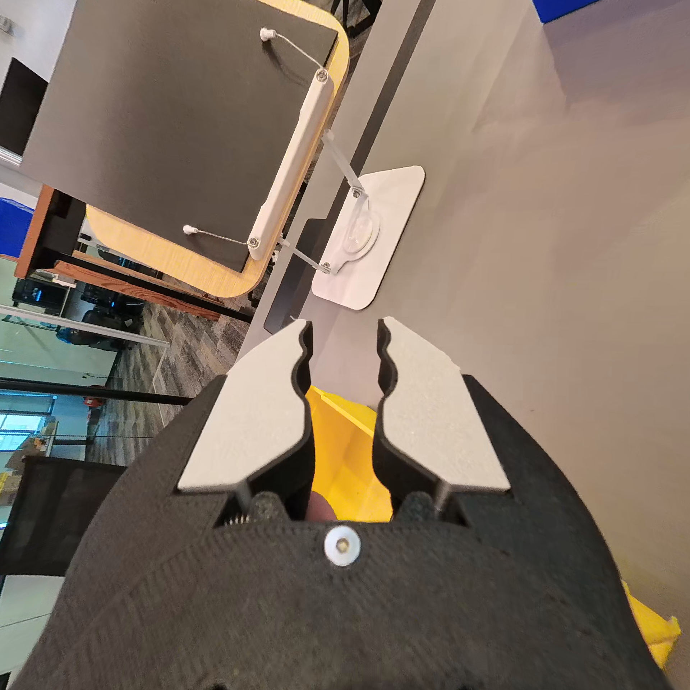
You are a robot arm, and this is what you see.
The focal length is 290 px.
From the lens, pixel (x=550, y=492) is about 6.1 centimeters away.
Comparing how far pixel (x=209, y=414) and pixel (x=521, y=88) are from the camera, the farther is pixel (x=521, y=88).
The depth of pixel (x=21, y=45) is 273.6 centimeters.
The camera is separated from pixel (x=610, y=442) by 21.5 centimeters.
